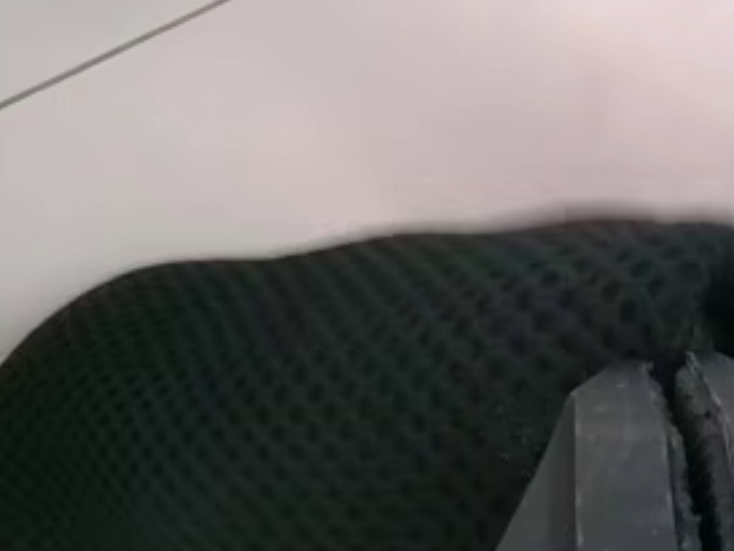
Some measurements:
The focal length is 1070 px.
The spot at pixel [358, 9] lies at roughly 29 cm from the camera.
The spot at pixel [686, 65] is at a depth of 32 cm.
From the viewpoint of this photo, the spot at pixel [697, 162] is 29 cm away.
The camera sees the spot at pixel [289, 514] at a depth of 13 cm.
